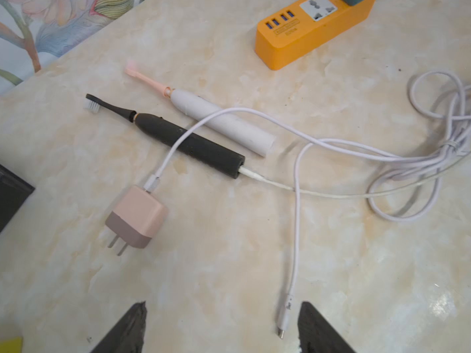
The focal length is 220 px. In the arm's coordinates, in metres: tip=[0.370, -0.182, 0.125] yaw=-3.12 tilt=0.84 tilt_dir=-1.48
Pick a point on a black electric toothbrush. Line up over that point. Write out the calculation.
Black electric toothbrush: at (190, 148)
Where the gripper would land: (233, 297)
Error right in the picture ~ -0.041 m
Error up in the picture ~ 0.136 m
Picture right, in the arm's axes = (cos(yaw), sin(yaw)) = (cos(-3.12), sin(-3.12)) = (-1.000, -0.022)
Picture up, in the arm's axes = (-sin(yaw), cos(yaw)) = (0.022, -1.000)
Move = error right * picture right + error up * picture up = -0.041 * (-1.000, -0.022) + 0.136 * (0.022, -1.000) = (0.044, -0.135) m
Target = tip + move = (0.370, -0.182) + (0.044, -0.135) = (0.414, -0.317) m
Distance to move = sqrt(0.044**2 + (-0.135)**2) = 0.142 m
Already lined up (within 0.02 m)? 0.142 >= 0.02, so no
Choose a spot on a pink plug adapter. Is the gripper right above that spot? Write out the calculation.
Pink plug adapter: at (137, 216)
Where the gripper would land: (233, 297)
Error right in the picture ~ -0.088 m
Error up in the picture ~ 0.067 m
Picture right, in the arm's axes = (cos(yaw), sin(yaw)) = (cos(-3.12), sin(-3.12)) = (-1.000, -0.022)
Picture up, in the arm's axes = (-sin(yaw), cos(yaw)) = (0.022, -1.000)
Move = error right * picture right + error up * picture up = -0.088 * (-1.000, -0.022) + 0.067 * (0.022, -1.000) = (0.089, -0.065) m
Target = tip + move = (0.370, -0.182) + (0.089, -0.065) = (0.459, -0.247) m
Distance to move = sqrt(0.089**2 + (-0.065)**2) = 0.110 m
Lined up (within 0.02 m)? 0.110 >= 0.02, so no
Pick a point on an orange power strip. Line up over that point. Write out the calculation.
Orange power strip: at (303, 33)
Where the gripper would land: (233, 297)
Error right in the picture ~ 0.091 m
Error up in the picture ~ 0.264 m
Picture right, in the arm's axes = (cos(yaw), sin(yaw)) = (cos(-3.12), sin(-3.12)) = (-1.000, -0.022)
Picture up, in the arm's axes = (-sin(yaw), cos(yaw)) = (0.022, -1.000)
Move = error right * picture right + error up * picture up = 0.091 * (-1.000, -0.022) + 0.264 * (0.022, -1.000) = (-0.085, -0.266) m
Target = tip + move = (0.370, -0.182) + (-0.085, -0.266) = (0.285, -0.448) m
Distance to move = sqrt((-0.085)**2 + (-0.266)**2) = 0.279 m
Already lined up (within 0.02 m)? 0.279 >= 0.02, so no
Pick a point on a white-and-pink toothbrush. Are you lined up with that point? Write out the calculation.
White-and-pink toothbrush: at (221, 122)
Where the gripper would land: (233, 297)
Error right in the picture ~ -0.008 m
Error up in the picture ~ 0.166 m
Picture right, in the arm's axes = (cos(yaw), sin(yaw)) = (cos(-3.12), sin(-3.12)) = (-1.000, -0.022)
Picture up, in the arm's axes = (-sin(yaw), cos(yaw)) = (0.022, -1.000)
Move = error right * picture right + error up * picture up = -0.008 * (-1.000, -0.022) + 0.166 * (0.022, -1.000) = (0.012, -0.166) m
Target = tip + move = (0.370, -0.182) + (0.012, -0.166) = (0.382, -0.348) m
Distance to move = sqrt(0.012**2 + (-0.166)**2) = 0.166 m
Lined up (within 0.02 m)? 0.166 >= 0.02, so no
